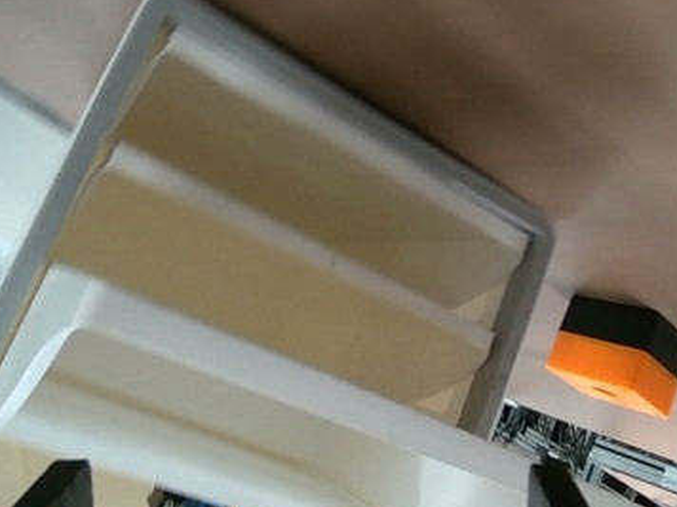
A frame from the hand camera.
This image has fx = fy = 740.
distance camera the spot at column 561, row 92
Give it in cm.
31.3 centimeters
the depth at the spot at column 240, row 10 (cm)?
37.1 centimeters
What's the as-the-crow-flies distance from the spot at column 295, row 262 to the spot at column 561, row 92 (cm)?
17.2 centimeters
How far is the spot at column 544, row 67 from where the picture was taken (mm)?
300 millimeters
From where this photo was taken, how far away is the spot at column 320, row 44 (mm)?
371 millimeters
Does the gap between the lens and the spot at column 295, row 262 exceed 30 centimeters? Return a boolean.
True
